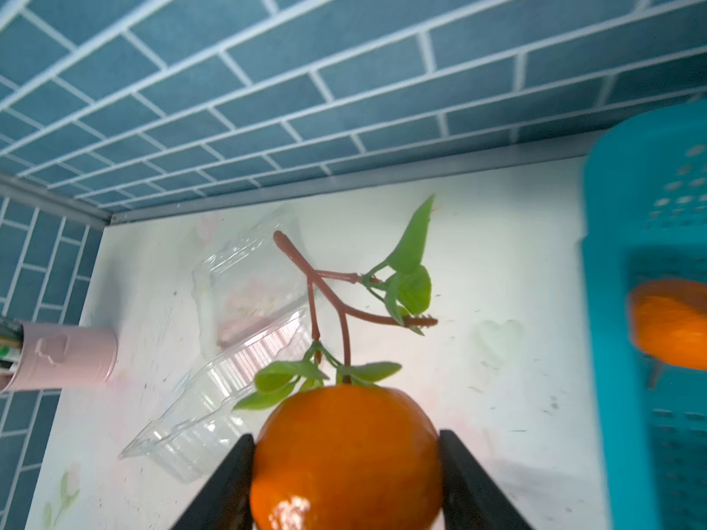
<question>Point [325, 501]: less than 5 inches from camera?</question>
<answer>yes</answer>
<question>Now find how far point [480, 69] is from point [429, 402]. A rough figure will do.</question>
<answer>11 inches</answer>
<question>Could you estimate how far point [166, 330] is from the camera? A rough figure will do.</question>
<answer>17 inches</answer>
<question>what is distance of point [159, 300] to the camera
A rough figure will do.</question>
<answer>18 inches</answer>
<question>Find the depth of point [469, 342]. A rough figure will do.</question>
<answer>11 inches</answer>
